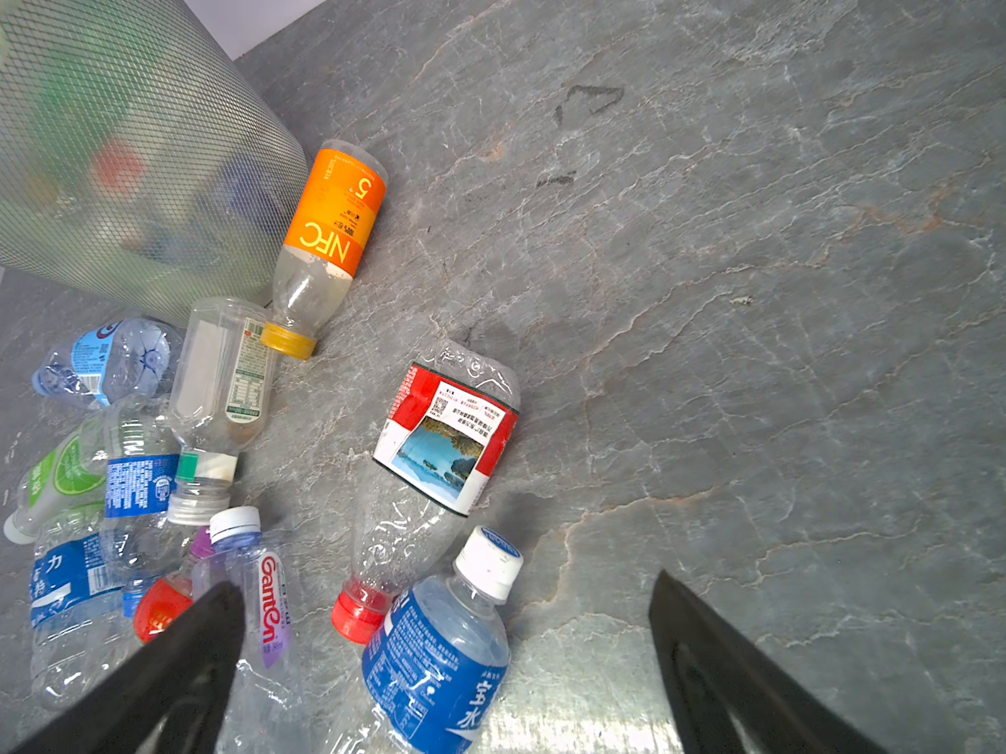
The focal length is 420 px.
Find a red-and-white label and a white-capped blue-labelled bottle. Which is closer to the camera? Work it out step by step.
Red-and-white label: at (446, 430), depth ≈ 24.6 cm
White-capped blue-labelled bottle: at (434, 663), depth ≈ 19.6 cm
Comparison: 19.6 < 24.6
Closer to the camera: white-capped blue-labelled bottle
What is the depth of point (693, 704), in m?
0.080
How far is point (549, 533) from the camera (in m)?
0.248
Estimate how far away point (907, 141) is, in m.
0.229
